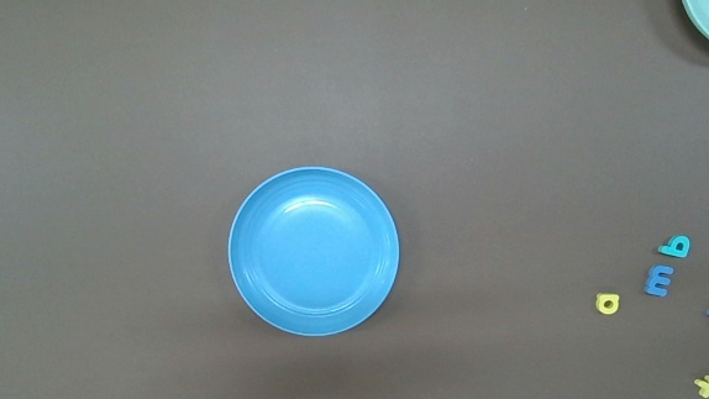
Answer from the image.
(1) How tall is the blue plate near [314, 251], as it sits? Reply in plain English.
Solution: The blue plate near [314, 251] rises 2.0 cm from the work surface.
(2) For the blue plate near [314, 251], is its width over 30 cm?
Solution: No
